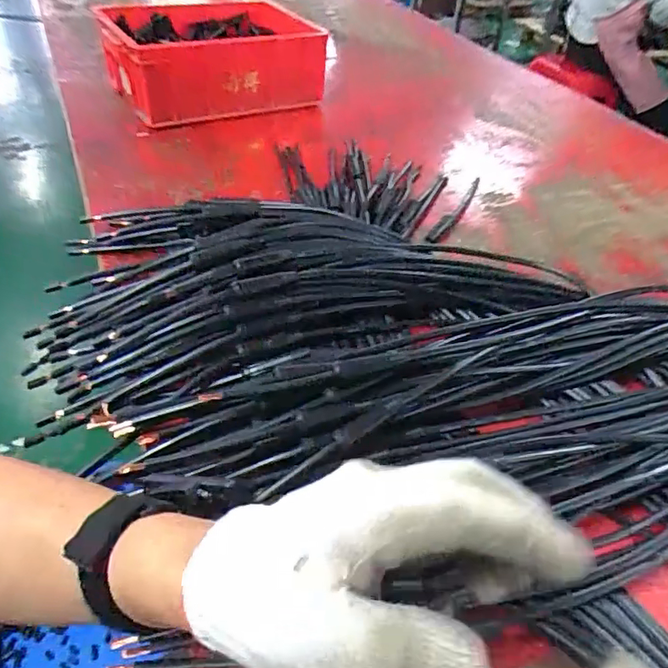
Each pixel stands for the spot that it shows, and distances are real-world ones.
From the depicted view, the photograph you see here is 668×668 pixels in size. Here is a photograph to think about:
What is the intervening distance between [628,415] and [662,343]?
0.13 meters

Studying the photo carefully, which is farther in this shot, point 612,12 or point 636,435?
point 612,12

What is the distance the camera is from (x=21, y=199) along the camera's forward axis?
230.3 cm

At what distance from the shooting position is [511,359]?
575mm

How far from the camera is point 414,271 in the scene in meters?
0.67

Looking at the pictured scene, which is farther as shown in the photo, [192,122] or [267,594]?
[192,122]

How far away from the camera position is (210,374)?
1.808ft

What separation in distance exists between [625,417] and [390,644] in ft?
1.53

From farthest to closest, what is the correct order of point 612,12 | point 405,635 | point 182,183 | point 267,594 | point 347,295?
point 612,12 → point 182,183 → point 347,295 → point 267,594 → point 405,635

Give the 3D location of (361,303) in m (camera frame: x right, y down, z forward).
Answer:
(0.032, -0.036, 0.632)

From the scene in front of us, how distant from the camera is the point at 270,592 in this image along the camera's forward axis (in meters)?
0.21

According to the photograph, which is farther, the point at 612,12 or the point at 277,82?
the point at 612,12

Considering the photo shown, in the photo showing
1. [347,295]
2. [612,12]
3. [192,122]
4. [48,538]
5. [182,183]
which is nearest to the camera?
[48,538]

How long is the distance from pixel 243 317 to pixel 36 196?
2199 millimetres

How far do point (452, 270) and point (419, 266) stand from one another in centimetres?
4.3

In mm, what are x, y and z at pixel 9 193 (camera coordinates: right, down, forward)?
(-1373, -597, 2313)

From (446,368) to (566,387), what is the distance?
154 millimetres

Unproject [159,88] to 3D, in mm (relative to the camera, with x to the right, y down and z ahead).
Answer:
(-320, -451, 1007)

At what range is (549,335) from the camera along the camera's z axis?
0.60m

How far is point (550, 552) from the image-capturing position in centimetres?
19.7

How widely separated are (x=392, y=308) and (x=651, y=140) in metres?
1.01

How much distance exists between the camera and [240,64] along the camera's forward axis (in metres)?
1.02

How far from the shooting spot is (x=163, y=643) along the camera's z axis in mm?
386
